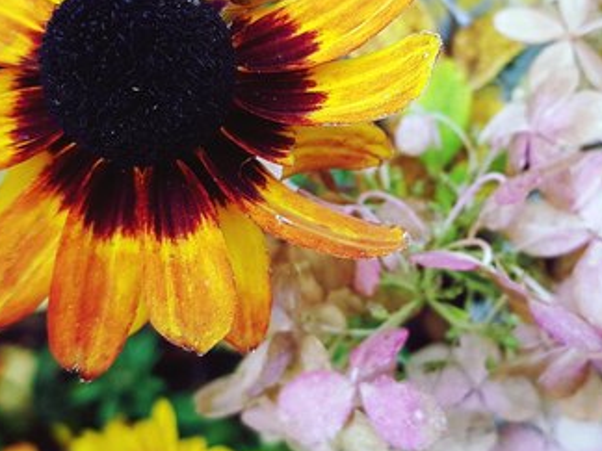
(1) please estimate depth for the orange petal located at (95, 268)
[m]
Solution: 0.220 meters.
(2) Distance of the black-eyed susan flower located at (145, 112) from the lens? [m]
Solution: 0.217 meters.
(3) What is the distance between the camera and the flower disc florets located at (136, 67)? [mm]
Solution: 216 millimeters.
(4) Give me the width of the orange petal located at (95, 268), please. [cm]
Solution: 1.2 centimeters.
